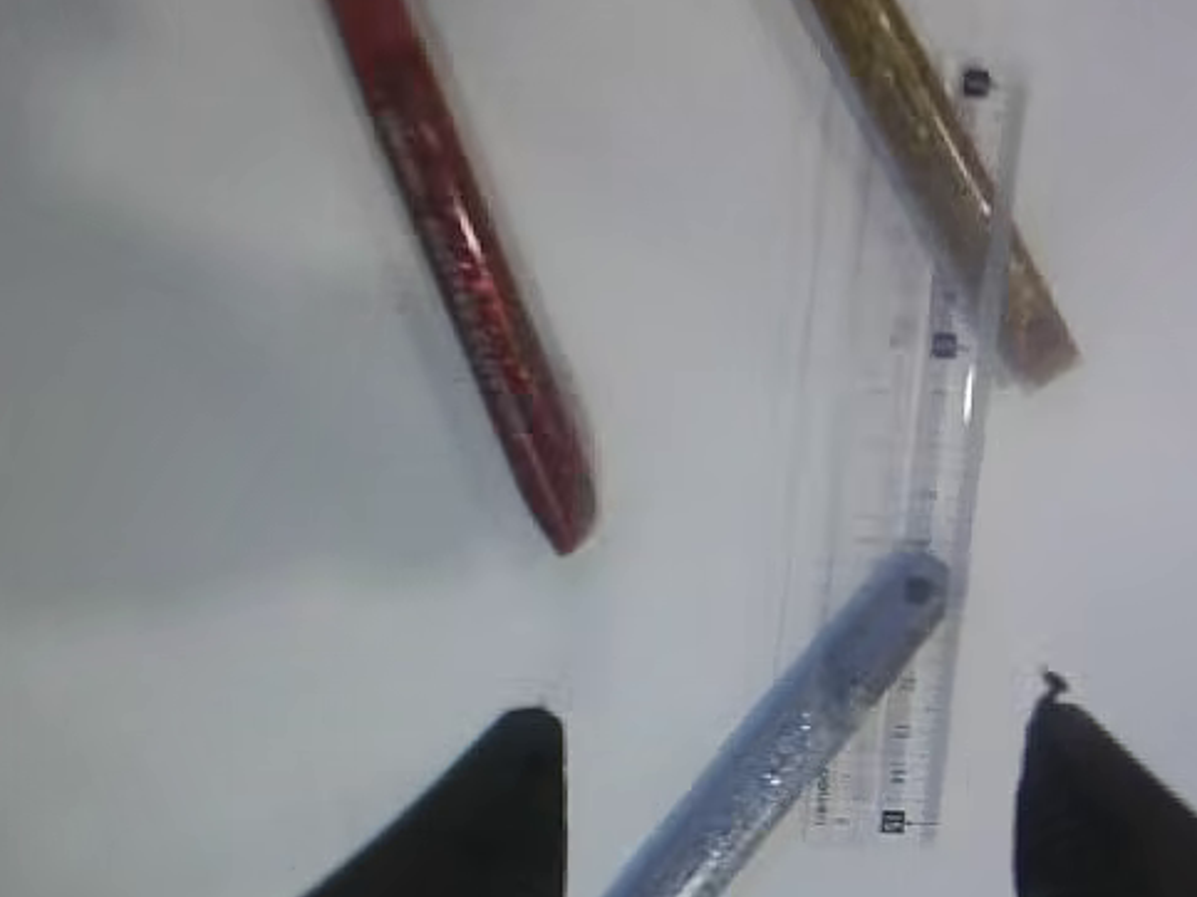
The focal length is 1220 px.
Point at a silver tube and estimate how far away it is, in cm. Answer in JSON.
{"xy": [749, 796], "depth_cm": 25.8}
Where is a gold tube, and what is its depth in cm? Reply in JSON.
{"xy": [933, 127], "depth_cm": 23.5}
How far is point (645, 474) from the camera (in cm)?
25.3
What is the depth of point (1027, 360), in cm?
25.0
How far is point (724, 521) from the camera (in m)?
0.257
